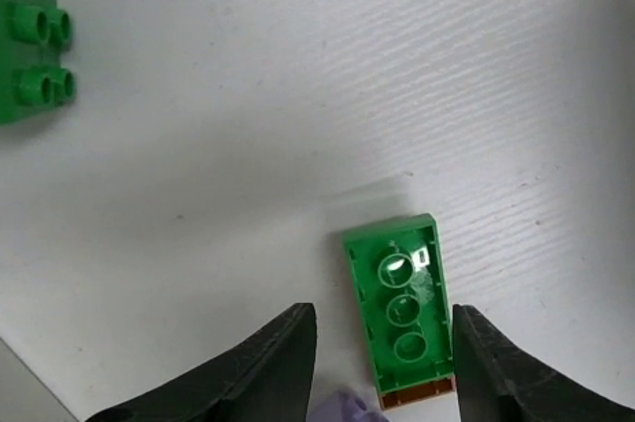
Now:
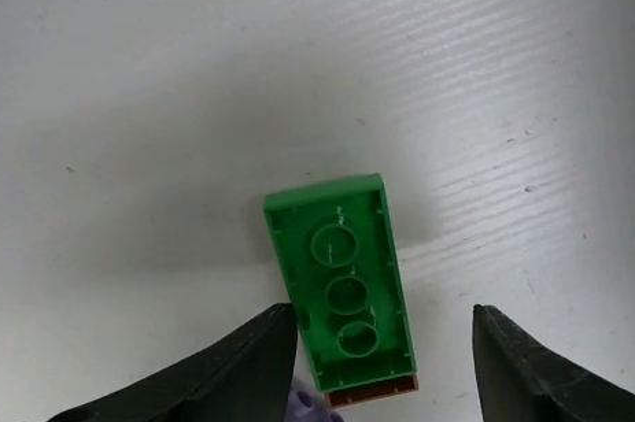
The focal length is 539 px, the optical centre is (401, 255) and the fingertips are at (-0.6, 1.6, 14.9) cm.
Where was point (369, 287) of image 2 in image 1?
[421, 303]
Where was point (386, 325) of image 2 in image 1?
[433, 335]
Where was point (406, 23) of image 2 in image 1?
[445, 99]
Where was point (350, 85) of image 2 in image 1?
[402, 146]
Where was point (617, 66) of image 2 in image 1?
[603, 126]
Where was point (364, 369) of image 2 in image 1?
[415, 372]
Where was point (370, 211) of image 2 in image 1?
[424, 243]
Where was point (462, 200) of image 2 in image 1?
[487, 233]
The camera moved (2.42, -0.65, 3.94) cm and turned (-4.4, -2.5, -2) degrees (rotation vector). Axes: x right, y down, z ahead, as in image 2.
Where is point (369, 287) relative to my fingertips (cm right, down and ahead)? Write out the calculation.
Match in image 1: (421, 303)
Lens distortion: small
Without the rotation = (421, 303) rotated by (4.4, 2.5, 2) degrees = (444, 263)
Disparity in x = 444 - 369 = 75 px
Pixels from centre = 444 - 401 = 43 px
Depth = (focal length * move right - pixels from centre * move ahead) / disparity = (539 * 2.42 - 43 * 3.94) / 75 = (1304.38 - 169.42) / 75 = 1134.96 / 75 = 15.1 cm
Right of the camera = (x - centre x) * depth / focal length = (369 - 401) * 15.1 / 539 = -0.9 cm
Down from the camera = (y - centre y) * depth / focal length = (287 - 255) * 15.1 / 539 = 0.9 cm
Offset = (right, down, depth) - fingertips = (-0.9, 0.9, 15.1) - (-0.6, 1.6, 14.9) = (-0.3, -0.7, 0.2) cm
Between the fingers? maybe
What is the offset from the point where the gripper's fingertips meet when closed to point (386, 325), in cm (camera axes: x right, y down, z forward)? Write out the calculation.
Match in image 1: (433, 335)
Lens distortion: small
Without the rotation = (433, 335) rotated by (4.4, 2.5, 2) degrees = (454, 295)
Disparity in x = 454 - 386 = 68 px
Pixels from centre = 454 - 401 = 53 px
Depth = (focal length * move right - pixels from centre * move ahead) / disparity = (539 * 2.42 - 53 * 3.94) / 68 = (1304.38 - 208.82) / 68 = 1095.56 / 68 = 16.1 cm
Right of the camera = (x - centre x) * depth / focal length = (386 - 401) * 16.1 / 539 = -0.4 cm
Down from the camera = (y - centre y) * depth / focal length = (325 - 255) * 16.1 / 539 = 2.1 cm
Offset = (right, down, depth) - fingertips = (-0.4, 2.1, 16.1) - (-0.6, 1.6, 14.9) = (0.2, 0.5, 1.2) cm
Between the fingers? maybe
